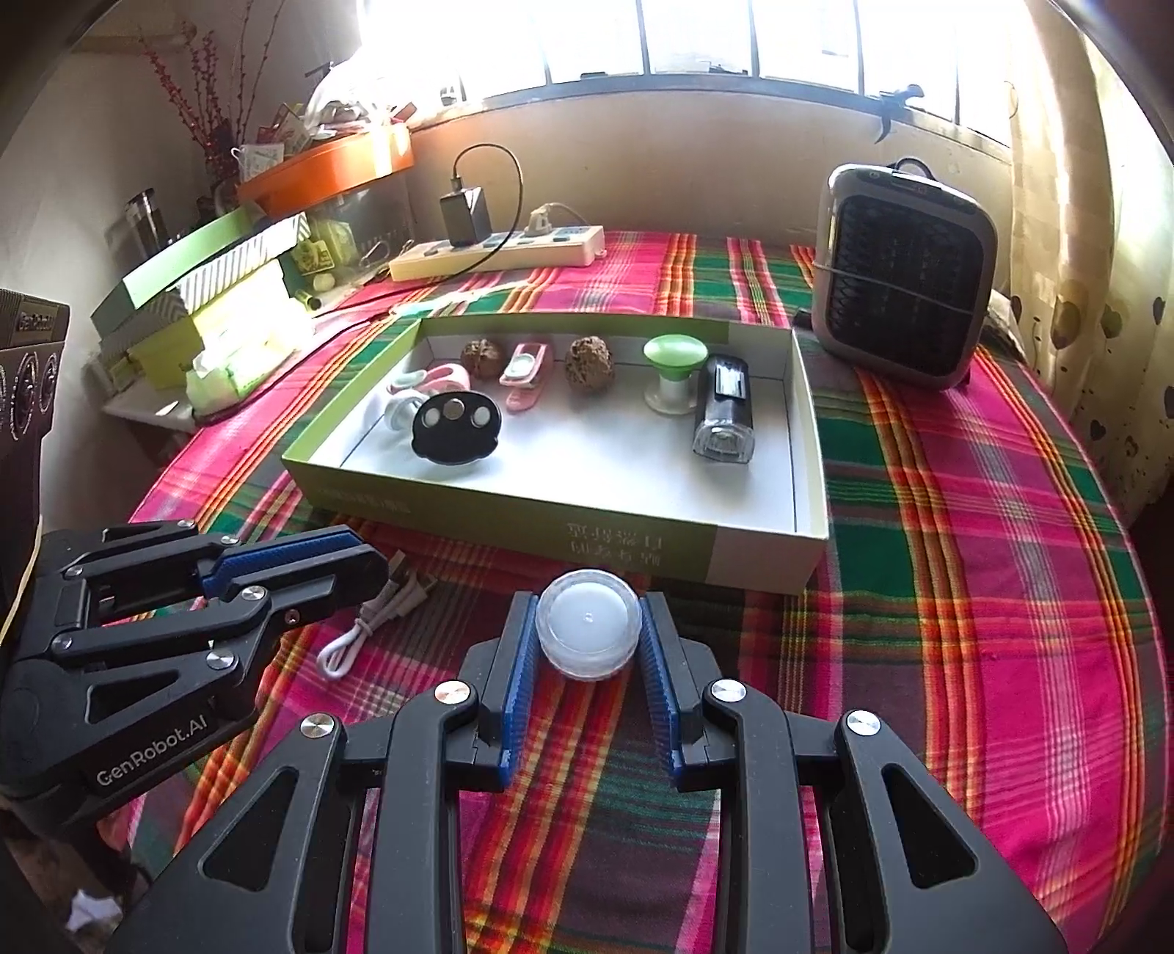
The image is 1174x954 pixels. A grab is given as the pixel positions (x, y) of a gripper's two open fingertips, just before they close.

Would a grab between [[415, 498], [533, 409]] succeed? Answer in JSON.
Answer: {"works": false, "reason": "blocked"}

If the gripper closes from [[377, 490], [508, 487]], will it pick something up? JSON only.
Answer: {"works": false, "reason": "misses"}

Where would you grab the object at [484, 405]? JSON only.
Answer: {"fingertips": [[405, 443], [528, 436]]}

